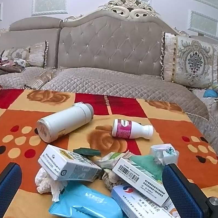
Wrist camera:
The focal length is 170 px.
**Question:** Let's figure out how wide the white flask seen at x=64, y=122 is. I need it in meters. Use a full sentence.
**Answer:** To fit around the white flask seen at x=64, y=122, the fingers should spread 0.062 meters.

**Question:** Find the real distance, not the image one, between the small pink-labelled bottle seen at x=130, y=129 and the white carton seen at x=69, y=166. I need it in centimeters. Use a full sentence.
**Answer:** The Euclidean distance from the small pink-labelled bottle seen at x=130, y=129 to the white carton seen at x=69, y=166 measures 24.5 centimeters.

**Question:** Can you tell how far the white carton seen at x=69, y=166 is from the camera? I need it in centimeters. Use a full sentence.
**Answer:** The white carton seen at x=69, y=166 sits 23.2 centimeters from the camera.

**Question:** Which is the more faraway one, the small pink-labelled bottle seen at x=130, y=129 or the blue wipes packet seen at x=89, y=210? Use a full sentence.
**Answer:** Between the small pink-labelled bottle seen at x=130, y=129 and the blue wipes packet seen at x=89, y=210, the one lying at greater depth is the small pink-labelled bottle.

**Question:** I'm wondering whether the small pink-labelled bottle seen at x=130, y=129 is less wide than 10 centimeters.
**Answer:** yes

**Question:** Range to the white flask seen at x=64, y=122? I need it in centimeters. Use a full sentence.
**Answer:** From where the picture was taken, the white flask seen at x=64, y=122 is about 42.4 centimeters away.

